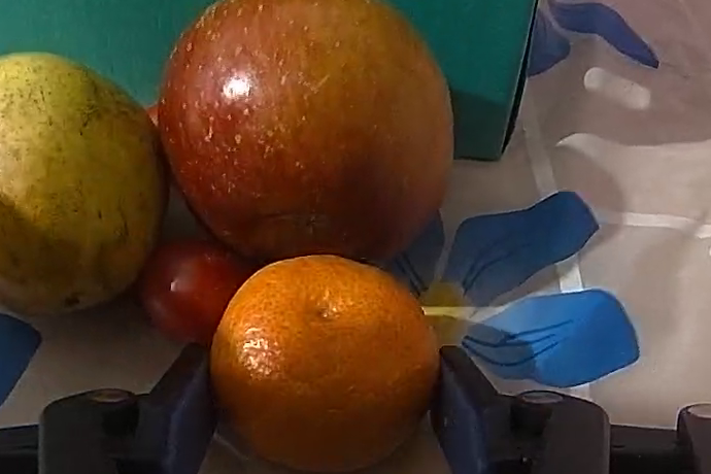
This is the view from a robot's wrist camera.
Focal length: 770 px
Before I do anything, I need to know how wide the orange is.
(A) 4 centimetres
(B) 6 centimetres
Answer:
(A) 4 centimetres
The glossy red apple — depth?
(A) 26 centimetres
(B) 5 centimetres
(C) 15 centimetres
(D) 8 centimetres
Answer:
(C) 15 centimetres
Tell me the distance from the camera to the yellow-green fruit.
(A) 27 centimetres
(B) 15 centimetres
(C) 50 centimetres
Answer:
(B) 15 centimetres
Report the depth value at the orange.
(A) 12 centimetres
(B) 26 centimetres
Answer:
(A) 12 centimetres
